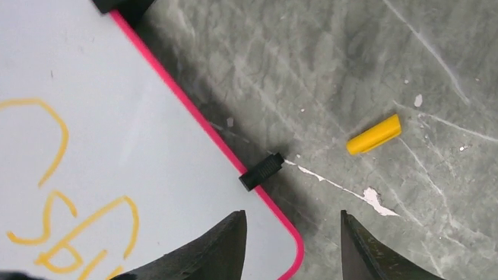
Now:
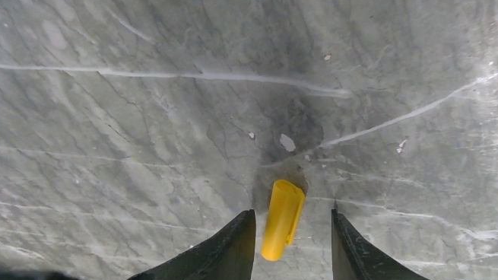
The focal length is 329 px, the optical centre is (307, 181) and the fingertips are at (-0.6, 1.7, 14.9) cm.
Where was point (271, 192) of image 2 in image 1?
[384, 118]
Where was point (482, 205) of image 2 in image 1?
[469, 206]
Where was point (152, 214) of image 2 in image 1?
[303, 74]
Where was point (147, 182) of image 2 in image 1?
[322, 55]
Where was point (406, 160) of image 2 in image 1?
[459, 156]
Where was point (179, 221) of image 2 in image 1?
[314, 90]
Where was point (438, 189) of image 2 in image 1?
[459, 182]
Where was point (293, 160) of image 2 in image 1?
[411, 111]
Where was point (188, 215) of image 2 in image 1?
[323, 91]
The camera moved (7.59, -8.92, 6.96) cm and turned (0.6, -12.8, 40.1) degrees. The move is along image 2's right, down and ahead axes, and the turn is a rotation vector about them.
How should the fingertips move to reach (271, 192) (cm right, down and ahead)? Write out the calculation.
Match in image 1: (384, 118)
Lens distortion: small
Corrected for the turn = (384, 118) rotated by (-0.6, 12.8, -40.1) degrees = (397, 55)
Parallax in y = 55 − 192 = -137 px
Pixels from centre = 55 − 181 = -126 px
Depth = (focal length × move down − pixels from centre × move ahead) / parallax = (329 × (-8.92) − (-126) × 6.96) / (-137) = (-2934.68 − (-876.96)) / (-137) = -2057.72 / (-137) = 15.0 cm
Right of the camera = (x − centre x) × depth / focal length = (271 − 307) × 15.0 / 329 = -1.6 cm
Down from the camera = (y − centre y) × depth / focal length = (192 − 181) × 15.0 / 329 = 0.5 cm
From the fingertips = (right, down, depth) − fingertips = (-1.6, 0.5, 15.0) − (-0.6, 1.7, 14.9) = (-1.0, -1.2, 0.1) cm
If I closed now, would that point be between the fingertips? maybe
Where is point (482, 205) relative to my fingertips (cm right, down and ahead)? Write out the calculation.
Match in image 1: (469, 206)
Lens distortion: small
Corrected for the turn = (469, 206) rotated by (-0.6, 12.8, -40.1) degrees = (542, 59)
Parallax in y = 59 − 205 = -146 px
Pixels from centre = 59 − 181 = -122 px
Depth = (focal length × move down − pixels from centre × move ahead) / parallax = (329 × (-8.92) − (-122) × 6.96) / (-146) = (-2934.68 − (-849.12)) / (-146) = -2085.56 / (-146) = 14.3 cm
Right of the camera = (x − centre x) × depth / focal length = (482 − 307) × 14.3 / 329 = 7.6 cm
Down from the camera = (y − centre y) × depth / focal length = (205 − 181) × 14.3 / 329 = 1.0 cm
From the fingertips = (right, down, depth) − fingertips = (7.6, 1.0, 14.3) − (-0.6, 1.7, 14.9) = (8.2, -0.7, -0.6) cm
If I closed now, would that point be between the fingertips? no
